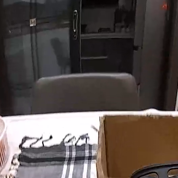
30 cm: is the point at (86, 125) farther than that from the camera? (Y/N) Y
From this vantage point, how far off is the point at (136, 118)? Estimated at 30.5 cm.
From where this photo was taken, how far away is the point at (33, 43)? Depth: 157.6 cm.
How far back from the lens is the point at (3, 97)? About 176.0 cm from the camera.
